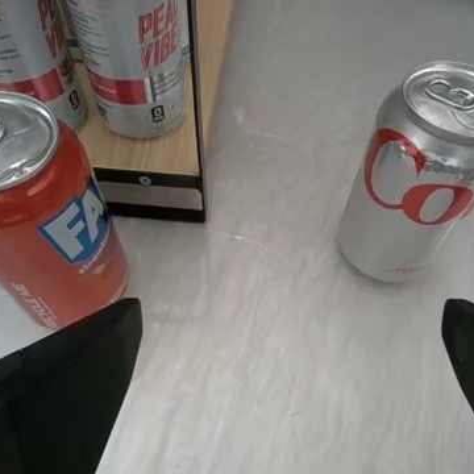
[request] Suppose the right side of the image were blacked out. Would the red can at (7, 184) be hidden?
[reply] No
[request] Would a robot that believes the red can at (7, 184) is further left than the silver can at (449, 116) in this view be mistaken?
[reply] No
